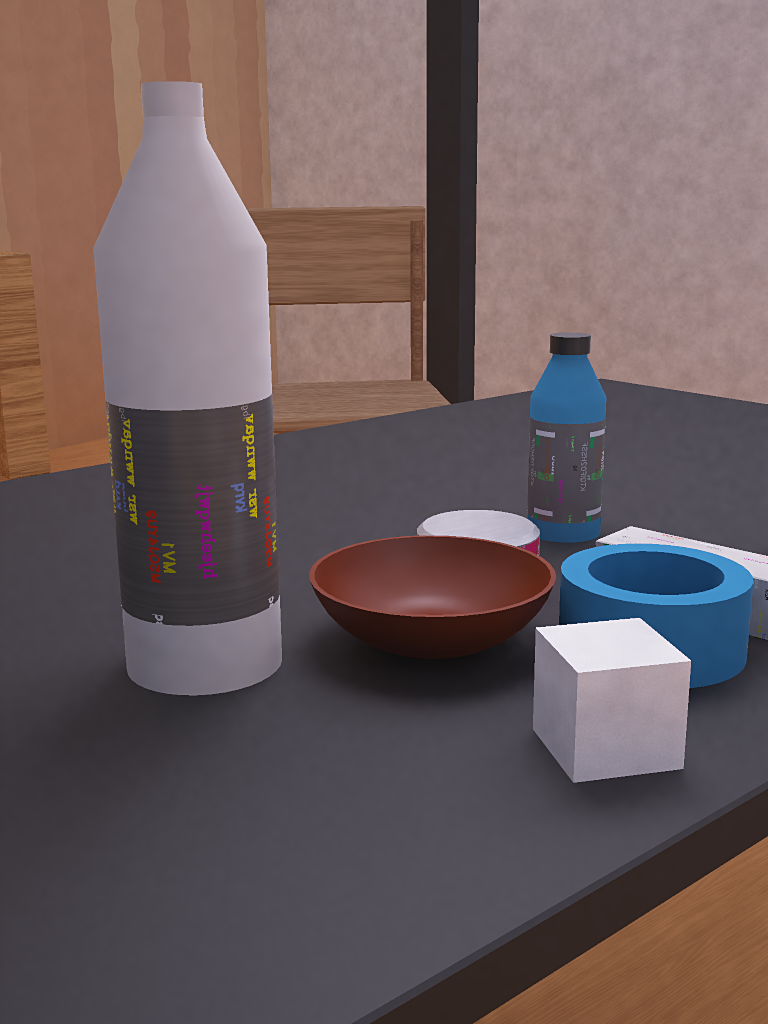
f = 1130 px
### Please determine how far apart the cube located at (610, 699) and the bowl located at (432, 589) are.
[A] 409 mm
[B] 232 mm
[B] 232 mm

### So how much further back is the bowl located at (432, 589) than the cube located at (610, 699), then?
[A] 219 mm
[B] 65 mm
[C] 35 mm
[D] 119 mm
[A] 219 mm

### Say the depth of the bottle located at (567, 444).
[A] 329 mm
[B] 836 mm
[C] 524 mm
[B] 836 mm

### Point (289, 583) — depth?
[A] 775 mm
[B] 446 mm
[A] 775 mm

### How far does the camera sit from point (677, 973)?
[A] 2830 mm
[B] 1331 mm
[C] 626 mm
[B] 1331 mm

